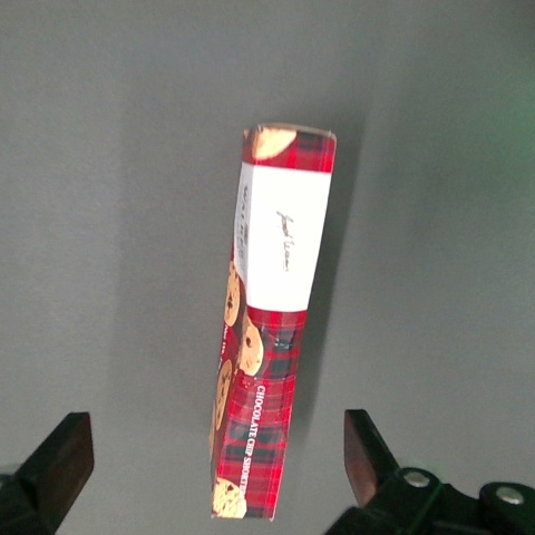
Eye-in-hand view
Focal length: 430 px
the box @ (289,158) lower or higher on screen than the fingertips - higher
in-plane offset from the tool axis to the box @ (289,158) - 3.4 centimeters right / 9.9 centimeters up
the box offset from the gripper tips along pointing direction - 6.8 centimeters
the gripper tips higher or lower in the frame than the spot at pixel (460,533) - higher
